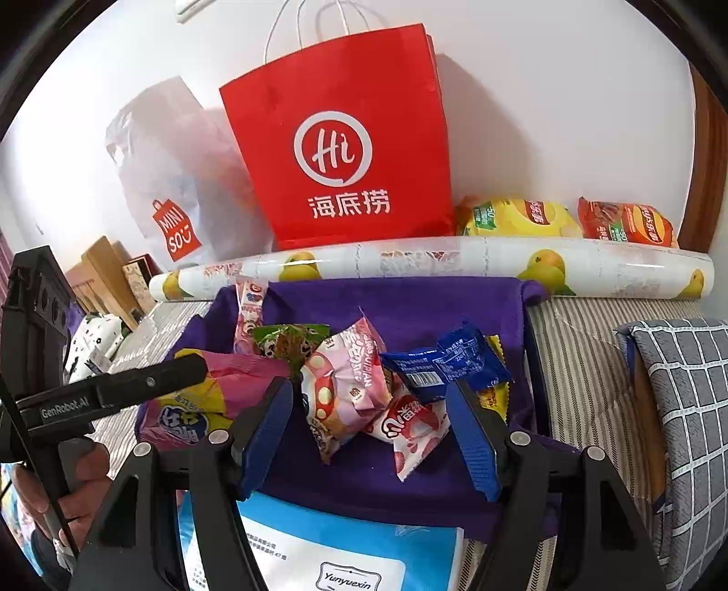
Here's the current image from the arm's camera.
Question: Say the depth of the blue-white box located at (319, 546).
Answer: Estimated at 9.2 cm.

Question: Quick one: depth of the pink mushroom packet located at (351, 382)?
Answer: Looks like 16.5 cm.

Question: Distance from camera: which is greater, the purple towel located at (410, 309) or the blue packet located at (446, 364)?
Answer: It would be the purple towel.

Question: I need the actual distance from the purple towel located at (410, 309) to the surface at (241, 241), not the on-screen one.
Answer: My estimate is 25.0 cm.

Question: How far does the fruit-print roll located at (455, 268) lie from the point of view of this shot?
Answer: Somewhere near 24.6 cm.

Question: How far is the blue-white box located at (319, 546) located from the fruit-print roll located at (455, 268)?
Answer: About 23.5 cm apart.

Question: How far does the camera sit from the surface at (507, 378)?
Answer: I'd say 14.6 cm.

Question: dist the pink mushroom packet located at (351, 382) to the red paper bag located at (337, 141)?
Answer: That's roughly 22.3 cm.

